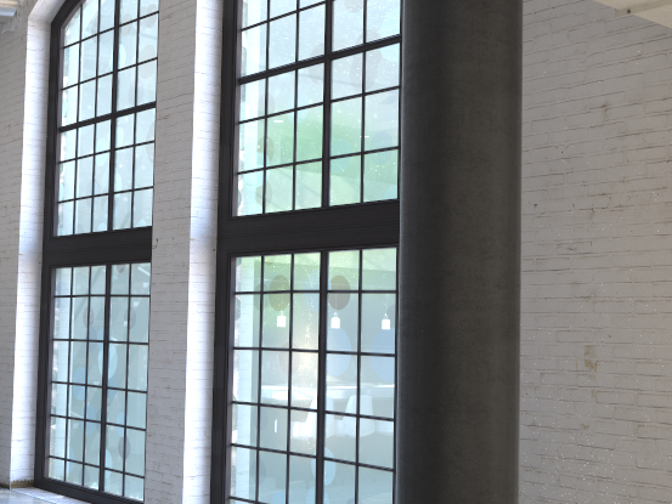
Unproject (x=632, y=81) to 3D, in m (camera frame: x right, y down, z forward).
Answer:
(1.50, -0.86, 5.55)

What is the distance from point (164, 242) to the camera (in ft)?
28.5

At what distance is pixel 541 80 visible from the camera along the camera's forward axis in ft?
19.6

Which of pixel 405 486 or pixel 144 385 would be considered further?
pixel 144 385

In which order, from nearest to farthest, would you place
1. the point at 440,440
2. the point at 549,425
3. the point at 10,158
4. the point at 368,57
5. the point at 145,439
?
the point at 440,440 < the point at 549,425 < the point at 368,57 < the point at 145,439 < the point at 10,158

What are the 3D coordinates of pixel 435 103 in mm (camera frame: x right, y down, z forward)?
(422, -630, 4610)

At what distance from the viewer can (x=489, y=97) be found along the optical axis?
181 inches

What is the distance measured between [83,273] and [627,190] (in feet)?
20.3

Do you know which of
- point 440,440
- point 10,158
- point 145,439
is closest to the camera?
point 440,440

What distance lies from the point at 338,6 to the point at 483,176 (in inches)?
140

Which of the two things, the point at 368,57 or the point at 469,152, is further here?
the point at 368,57

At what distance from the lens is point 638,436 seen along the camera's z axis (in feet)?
17.7

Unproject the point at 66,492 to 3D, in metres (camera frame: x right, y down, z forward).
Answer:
(-2.57, 2.30, 10.16)

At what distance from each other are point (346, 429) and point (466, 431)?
3016 millimetres

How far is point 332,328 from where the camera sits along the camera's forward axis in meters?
7.59

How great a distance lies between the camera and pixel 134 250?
9.51 meters

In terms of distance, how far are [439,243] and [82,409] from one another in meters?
6.46

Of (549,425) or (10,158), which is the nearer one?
(549,425)

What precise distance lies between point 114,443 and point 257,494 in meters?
2.12

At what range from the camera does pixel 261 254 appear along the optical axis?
816cm

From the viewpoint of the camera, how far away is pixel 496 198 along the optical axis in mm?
4574

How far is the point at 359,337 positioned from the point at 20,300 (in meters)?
4.65

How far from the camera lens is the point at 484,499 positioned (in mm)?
4466
